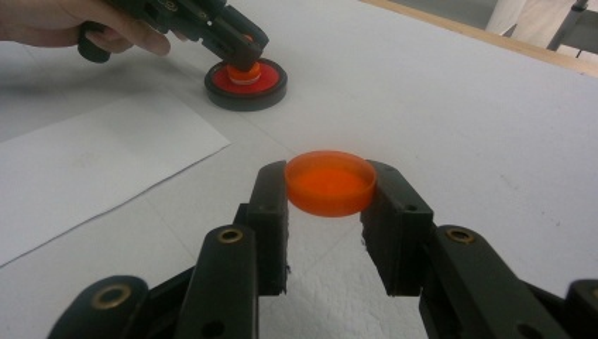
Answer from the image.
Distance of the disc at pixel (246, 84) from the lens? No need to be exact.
248 mm.
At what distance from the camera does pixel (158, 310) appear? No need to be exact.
62 mm.
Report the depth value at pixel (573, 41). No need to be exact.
1233 mm.
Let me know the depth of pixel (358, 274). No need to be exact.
151 mm.
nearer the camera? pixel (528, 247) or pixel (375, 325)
Pixel (375, 325).
